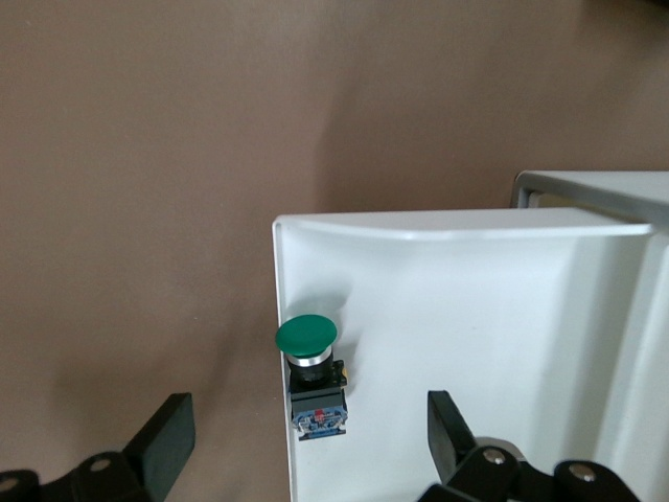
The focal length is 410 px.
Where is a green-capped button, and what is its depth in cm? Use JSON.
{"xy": [305, 335], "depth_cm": 24.1}
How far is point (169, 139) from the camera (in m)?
0.299
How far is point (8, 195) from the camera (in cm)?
30.3
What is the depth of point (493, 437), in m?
0.320
